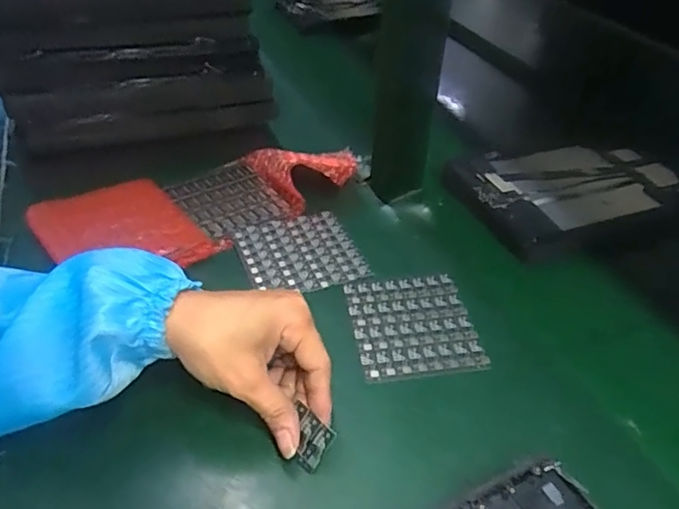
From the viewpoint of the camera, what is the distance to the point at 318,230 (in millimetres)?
517

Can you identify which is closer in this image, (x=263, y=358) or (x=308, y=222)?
(x=263, y=358)

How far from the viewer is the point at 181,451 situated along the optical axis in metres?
0.348

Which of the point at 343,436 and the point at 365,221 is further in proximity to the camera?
the point at 365,221

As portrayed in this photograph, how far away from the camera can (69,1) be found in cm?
50.1

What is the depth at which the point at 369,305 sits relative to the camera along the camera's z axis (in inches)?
17.54

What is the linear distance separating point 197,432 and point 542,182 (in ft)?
1.346

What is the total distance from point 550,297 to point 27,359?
1.297ft

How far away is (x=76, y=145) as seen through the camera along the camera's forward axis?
0.548m

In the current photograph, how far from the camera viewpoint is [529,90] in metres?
0.882

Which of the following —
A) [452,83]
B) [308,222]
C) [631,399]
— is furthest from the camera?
[452,83]

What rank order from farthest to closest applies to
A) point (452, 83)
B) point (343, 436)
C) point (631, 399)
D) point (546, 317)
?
point (452, 83) > point (546, 317) > point (631, 399) > point (343, 436)

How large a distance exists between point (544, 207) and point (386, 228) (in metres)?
0.158

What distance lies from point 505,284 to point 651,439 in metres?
0.167

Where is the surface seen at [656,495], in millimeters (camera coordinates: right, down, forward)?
(201, 153, 341)

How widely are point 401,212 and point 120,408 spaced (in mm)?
306

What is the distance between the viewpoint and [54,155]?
53.7 cm

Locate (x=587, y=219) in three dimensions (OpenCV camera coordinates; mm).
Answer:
(242, -34, 527)

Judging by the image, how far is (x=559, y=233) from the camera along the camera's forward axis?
0.504 m

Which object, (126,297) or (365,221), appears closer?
(126,297)

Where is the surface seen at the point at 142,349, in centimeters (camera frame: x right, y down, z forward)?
(-11.7, 5.6, 32.7)

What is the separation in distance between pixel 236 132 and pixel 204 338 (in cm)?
34.6

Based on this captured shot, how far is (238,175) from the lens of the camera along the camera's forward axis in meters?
0.584
